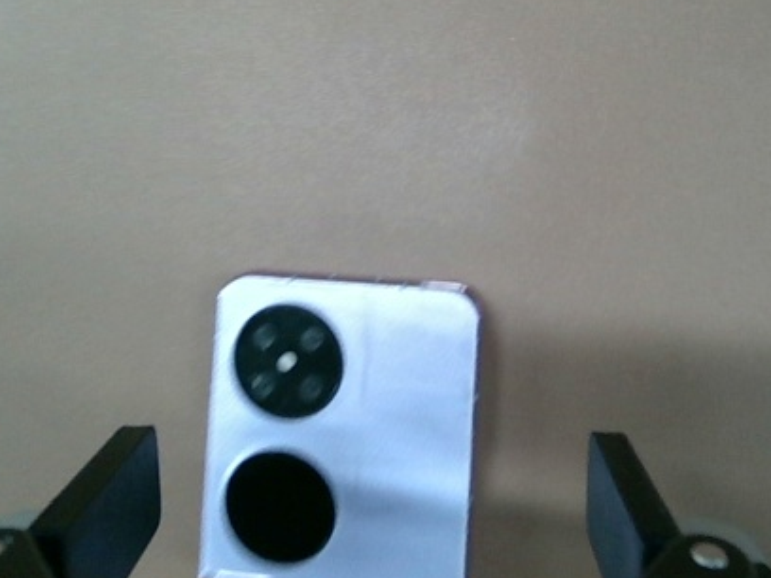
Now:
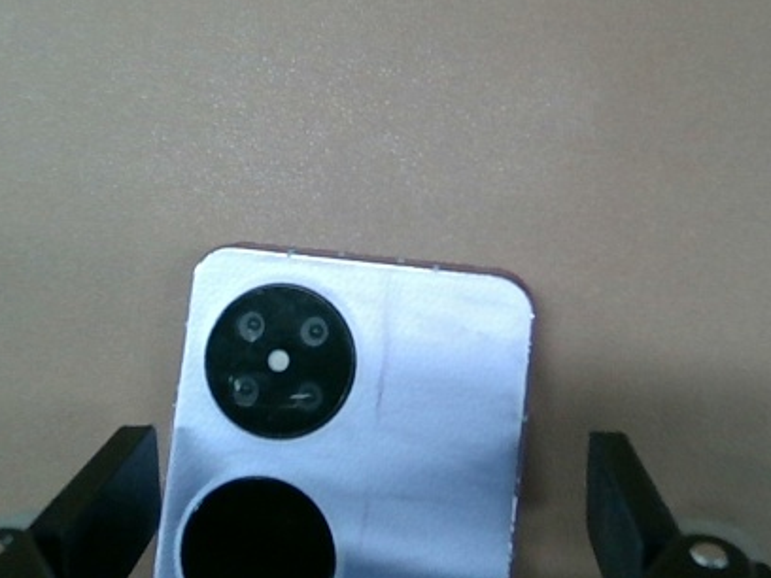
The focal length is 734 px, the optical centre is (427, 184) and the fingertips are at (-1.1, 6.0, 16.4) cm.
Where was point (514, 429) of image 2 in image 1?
[467, 407]
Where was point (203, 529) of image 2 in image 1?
[239, 487]
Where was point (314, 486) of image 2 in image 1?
[319, 455]
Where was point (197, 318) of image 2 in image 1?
[223, 331]
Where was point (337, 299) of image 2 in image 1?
[328, 313]
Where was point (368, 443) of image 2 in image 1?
[356, 422]
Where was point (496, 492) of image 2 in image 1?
[455, 455]
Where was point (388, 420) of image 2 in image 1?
[371, 403]
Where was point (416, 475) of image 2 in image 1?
[394, 444]
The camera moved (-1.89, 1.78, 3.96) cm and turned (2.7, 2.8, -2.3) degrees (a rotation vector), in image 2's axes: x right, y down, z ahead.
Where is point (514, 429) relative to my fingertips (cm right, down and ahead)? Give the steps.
In image 1: (467, 407)
Lens distortion: small
Corrected for the turn = (467, 407) rotated by (-2.7, -2.8, 2.3) degrees = (422, 446)
Parallax in x = 422 - 514 = -92 px
Pixels from centre = 422 - 427 = -5 px
Depth = (focal length · move right - pixels from centre · move ahead) / parallax = (734 · (-1.89) - (-5) · 3.96) / (-92) = (-1387.26 - (-19.8)) / (-92) = -1367.46 / (-92) = 14.9 cm
Right of the camera = (x - centre x) · depth / focal length = (514 - 427) · 14.9 / 734 = 1.8 cm
Down from the camera = (y - centre y) · depth / focal length = (429 - 184) · 14.9 / 734 = 5.0 cm
From the fingertips = (right, down, depth) - fingertips = (1.8, 5.0, 14.9) - (-1.1, 6.0, 16.4) = (2.9, -1.0, -1.5) cm
Would the fingertips close on that exact spot? maybe
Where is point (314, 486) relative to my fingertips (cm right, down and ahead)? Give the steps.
In image 1: (319, 455)
Lens distortion: small
Corrected for the turn = (319, 455) rotated by (-2.7, -2.8, 2.3) degrees = (268, 492)
Parallax in x = 268 - 314 = -46 px
Pixels from centre = 268 - 427 = -159 px
Depth = (focal length · move right - pixels from centre · move ahead) / parallax = (734 · (-1.89) - (-159) · 3.96) / (-46) = (-1387.26 - (-629.64)) / (-46) = -757.62 / (-46) = 16.5 cm
Right of the camera = (x - centre x) · depth / focal length = (314 - 427) · 16.5 / 734 = -2.5 cm
Down from the camera = (y - centre y) · depth / focal length = (486 - 184) · 16.5 / 734 = 6.8 cm
From the fingertips = (right, down, depth) - fingertips = (-2.5, 6.8, 16.5) - (-1.1, 6.0, 16.4) = (-1.4, 0.8, 0.1) cm
Would the fingertips close on that exact spot? yes
